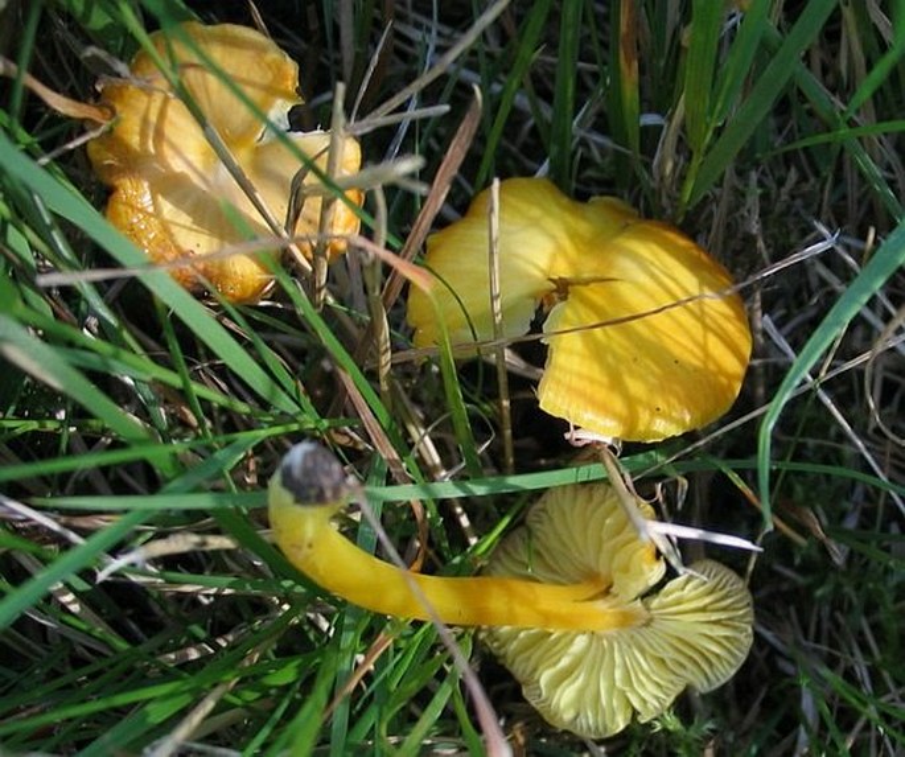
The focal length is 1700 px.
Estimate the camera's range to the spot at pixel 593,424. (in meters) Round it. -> 0.22
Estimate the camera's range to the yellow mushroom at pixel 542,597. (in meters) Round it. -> 0.22
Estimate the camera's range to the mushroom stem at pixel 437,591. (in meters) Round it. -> 0.21
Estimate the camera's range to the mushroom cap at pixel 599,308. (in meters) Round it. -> 0.23
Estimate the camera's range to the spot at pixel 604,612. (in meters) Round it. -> 0.23
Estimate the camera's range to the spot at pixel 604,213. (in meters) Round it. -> 0.24
